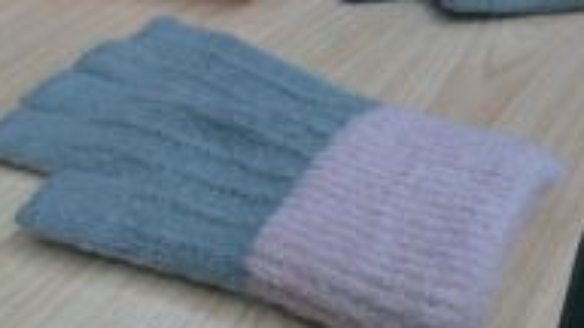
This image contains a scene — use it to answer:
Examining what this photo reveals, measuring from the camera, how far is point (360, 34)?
277 millimetres

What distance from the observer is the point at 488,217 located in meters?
0.162

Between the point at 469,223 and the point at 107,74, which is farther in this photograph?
the point at 107,74

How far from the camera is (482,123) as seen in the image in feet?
0.753

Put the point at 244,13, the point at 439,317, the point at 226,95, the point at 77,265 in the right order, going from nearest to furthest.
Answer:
the point at 439,317 → the point at 77,265 → the point at 226,95 → the point at 244,13

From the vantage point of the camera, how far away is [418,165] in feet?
0.586

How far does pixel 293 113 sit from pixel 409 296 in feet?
0.260

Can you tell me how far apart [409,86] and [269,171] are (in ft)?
0.276

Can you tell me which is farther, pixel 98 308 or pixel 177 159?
pixel 177 159

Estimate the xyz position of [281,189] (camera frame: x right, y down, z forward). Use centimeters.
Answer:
(-0.3, 0.7, 17.6)

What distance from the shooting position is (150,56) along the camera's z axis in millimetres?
235

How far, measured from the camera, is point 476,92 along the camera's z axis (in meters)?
0.245

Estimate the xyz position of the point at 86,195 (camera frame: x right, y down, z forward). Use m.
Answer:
(-0.056, 0.008, 0.173)

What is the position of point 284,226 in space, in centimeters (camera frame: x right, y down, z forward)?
(-0.2, 1.5, 16.4)

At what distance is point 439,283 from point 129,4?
0.676 ft

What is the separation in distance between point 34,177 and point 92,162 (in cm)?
2.3

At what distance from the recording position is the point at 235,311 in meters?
0.159

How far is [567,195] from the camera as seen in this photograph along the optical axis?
20.2cm

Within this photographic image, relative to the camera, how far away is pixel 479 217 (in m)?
0.162

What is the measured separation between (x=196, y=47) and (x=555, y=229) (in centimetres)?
12.9

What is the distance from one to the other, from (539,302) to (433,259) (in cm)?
3.6

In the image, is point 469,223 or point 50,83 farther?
point 50,83

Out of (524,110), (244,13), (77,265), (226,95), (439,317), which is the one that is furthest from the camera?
(244,13)
